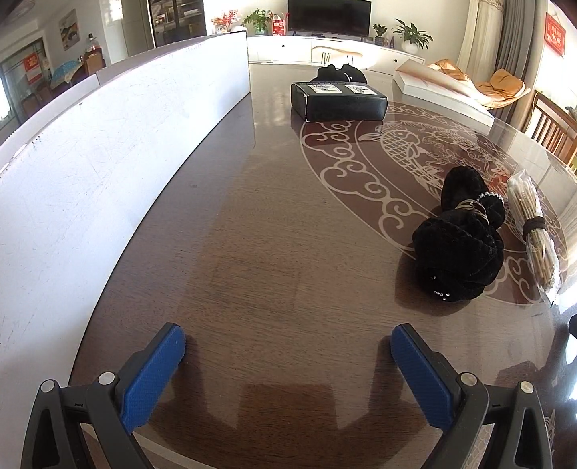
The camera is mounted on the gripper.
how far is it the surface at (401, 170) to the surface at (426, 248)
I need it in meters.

Roughly 0.107 meters

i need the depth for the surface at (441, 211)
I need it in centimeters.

Roughly 16.9 centimeters

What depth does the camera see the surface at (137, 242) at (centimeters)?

Roughly 14.8 centimeters

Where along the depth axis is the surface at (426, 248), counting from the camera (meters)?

Roughly 0.117 meters

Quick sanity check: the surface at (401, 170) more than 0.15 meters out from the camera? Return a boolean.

True

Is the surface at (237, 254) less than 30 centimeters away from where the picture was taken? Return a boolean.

True

